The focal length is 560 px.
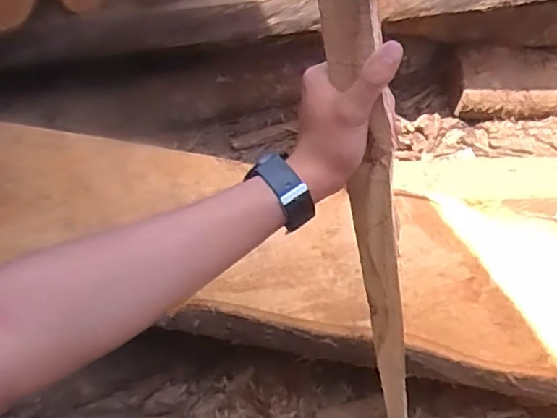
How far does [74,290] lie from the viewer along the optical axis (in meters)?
0.37

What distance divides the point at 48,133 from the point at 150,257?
2.116 ft

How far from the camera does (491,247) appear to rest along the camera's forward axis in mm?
894

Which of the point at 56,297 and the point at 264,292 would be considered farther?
the point at 264,292

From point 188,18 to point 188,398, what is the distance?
0.80 meters

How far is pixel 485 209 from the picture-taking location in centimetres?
87.4

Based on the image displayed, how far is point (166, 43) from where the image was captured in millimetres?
1263

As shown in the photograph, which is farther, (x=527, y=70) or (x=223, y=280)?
(x=527, y=70)

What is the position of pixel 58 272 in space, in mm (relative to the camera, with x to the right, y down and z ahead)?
(-148, 42, 374)

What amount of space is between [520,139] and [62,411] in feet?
4.29

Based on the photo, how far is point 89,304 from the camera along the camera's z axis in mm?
374

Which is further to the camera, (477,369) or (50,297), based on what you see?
(477,369)

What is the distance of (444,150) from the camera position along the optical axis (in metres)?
1.54

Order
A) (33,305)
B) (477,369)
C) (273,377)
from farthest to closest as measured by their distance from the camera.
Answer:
(273,377), (477,369), (33,305)

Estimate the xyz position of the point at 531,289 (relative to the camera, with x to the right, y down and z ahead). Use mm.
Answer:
(395, 125, 895)

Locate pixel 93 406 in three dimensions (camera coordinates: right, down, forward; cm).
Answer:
(-33.8, 35.9, 102.7)

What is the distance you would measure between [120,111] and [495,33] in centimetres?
106.5

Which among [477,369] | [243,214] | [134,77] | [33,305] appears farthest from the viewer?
[134,77]

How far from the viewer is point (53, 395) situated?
1.02 metres

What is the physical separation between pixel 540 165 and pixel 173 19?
2.878 ft

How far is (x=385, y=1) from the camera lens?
1243mm

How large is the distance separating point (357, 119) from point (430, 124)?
1.22 metres

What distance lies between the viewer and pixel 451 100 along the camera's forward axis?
155.3cm
